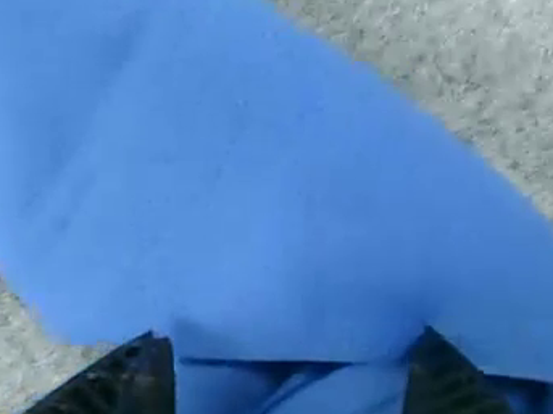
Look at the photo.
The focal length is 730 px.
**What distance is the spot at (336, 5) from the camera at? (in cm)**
I'd estimate 17.7 cm.

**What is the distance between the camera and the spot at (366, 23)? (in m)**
Estimated at 0.180 m.

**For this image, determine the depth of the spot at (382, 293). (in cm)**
Somewhere near 14.9 cm.

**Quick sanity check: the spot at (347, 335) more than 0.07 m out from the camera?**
yes

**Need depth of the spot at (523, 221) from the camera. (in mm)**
That's 146 mm.

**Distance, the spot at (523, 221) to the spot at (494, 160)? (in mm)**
Around 50 mm.

